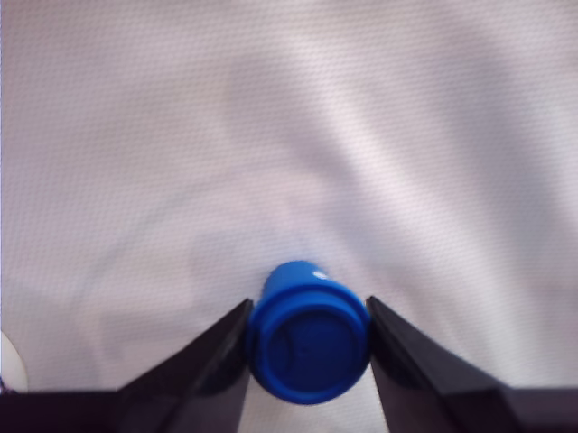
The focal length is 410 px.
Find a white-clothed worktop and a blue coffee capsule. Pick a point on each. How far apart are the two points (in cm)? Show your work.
White-clothed worktop: at (289, 136), depth ~ 14.1 cm
Blue coffee capsule: at (308, 347), depth ~ 10.7 cm
Difference in the image plane ~ 6.2 cm
Depth difference = 14.1 - 10.7 = 3.4 cm
Straight-line distance = sqrt(difference in the image plane**2 + depth difference**2) = sqrt(6.2**2 + 3.4**2) = 7.1 cm
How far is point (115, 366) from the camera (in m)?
0.153
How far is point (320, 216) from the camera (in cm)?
14.9
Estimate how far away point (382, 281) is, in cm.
15.8
